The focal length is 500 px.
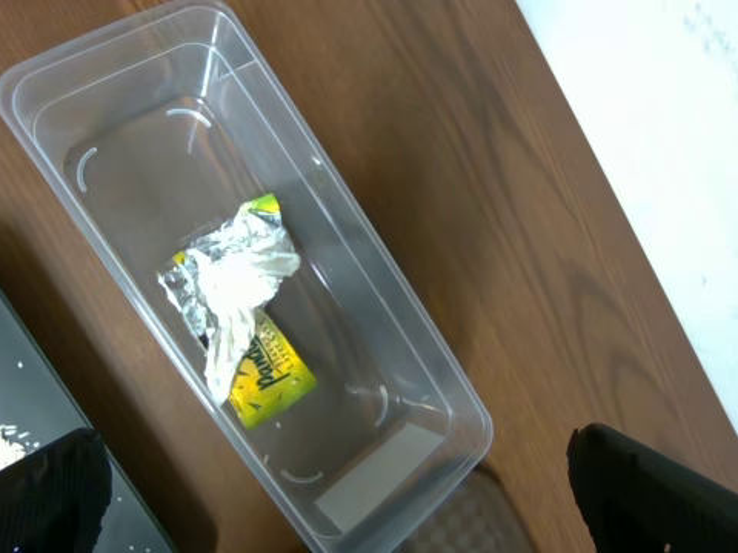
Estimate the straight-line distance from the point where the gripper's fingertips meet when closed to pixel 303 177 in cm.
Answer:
24.3

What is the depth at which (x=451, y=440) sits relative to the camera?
0.335 meters

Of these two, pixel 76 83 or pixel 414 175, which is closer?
pixel 76 83

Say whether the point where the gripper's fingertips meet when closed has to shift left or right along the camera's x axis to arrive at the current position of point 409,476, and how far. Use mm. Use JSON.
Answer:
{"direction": "right", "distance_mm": 34}

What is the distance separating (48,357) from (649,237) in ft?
1.795

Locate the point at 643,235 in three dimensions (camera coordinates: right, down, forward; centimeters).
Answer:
(28.3, -4.2, 53.4)

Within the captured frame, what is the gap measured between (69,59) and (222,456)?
10.23 inches

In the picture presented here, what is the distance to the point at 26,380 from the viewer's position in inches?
11.62

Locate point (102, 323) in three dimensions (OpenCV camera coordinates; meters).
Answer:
(-0.176, 0.031, 0.317)

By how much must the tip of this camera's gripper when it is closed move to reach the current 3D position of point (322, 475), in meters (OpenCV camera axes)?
(-0.028, 0.115, 0.276)

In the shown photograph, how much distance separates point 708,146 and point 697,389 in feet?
0.860

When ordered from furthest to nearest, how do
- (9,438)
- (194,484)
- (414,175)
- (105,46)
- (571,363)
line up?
(571,363) > (414,175) > (194,484) > (9,438) > (105,46)

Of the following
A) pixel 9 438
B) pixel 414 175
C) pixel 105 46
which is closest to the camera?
pixel 105 46

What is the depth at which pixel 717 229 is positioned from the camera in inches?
18.53

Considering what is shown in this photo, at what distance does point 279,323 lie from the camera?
1.211 ft

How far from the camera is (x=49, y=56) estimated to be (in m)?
0.234

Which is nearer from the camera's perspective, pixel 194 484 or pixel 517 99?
pixel 194 484

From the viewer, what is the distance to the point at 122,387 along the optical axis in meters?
0.318

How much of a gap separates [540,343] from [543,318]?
0.076 feet

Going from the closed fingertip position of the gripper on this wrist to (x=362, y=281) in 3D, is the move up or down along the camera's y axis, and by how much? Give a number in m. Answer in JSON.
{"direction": "up", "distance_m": 0.030}

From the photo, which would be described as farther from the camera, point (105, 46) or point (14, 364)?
point (14, 364)

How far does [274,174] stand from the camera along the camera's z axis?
344mm

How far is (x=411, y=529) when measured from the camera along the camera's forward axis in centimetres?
28.6

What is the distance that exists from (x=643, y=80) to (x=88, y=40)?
0.440 m

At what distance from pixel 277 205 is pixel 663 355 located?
43.8cm

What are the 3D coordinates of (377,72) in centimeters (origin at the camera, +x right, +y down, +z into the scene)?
(0.7, -17.5, 43.0)

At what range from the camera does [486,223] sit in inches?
18.12
